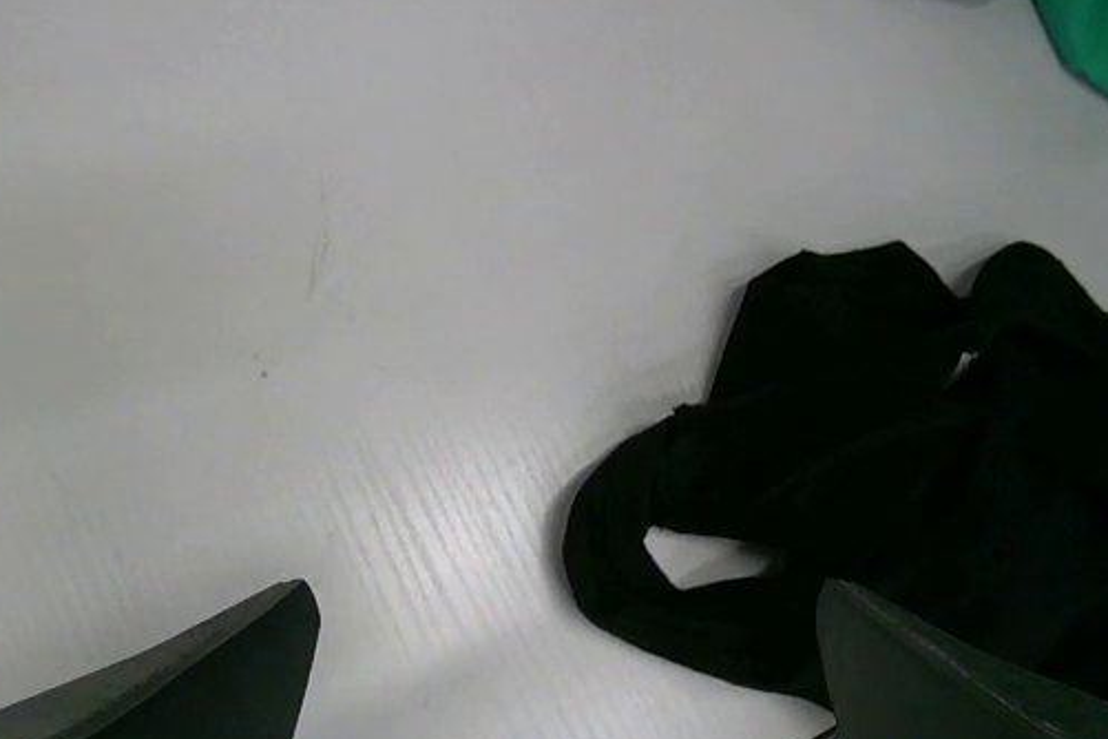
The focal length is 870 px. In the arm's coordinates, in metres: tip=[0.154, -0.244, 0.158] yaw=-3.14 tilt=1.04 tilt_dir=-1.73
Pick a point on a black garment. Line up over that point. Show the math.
Black garment: at (967, 487)
Where the gripper would land: (453, 606)
Gap right in the picture ≈ 0.165 m
Gap up in the picture ≈ 0.039 m
Picture right, in the arm's axes = (cos(yaw), sin(yaw)) = (cos(-3.14), sin(-3.14)) = (-1.000, -0.002)
Picture up, in the arm's axes = (-sin(yaw), cos(yaw)) = (0.002, -1.000)
Move = gap right · picture right + gap up · picture up = 0.165 · (-1.000, -0.002) + 0.039 · (0.002, -1.000) = (-0.165, -0.039) m
Target = tip + move = (0.154, -0.244) + (-0.165, -0.039) = (-0.011, -0.283) m
Length of the move = √((-0.165)² + (-0.039)²) = 0.170 m
Lined up to begin with (within 0.02 m)? 0.170 ≥ 0.02, so no
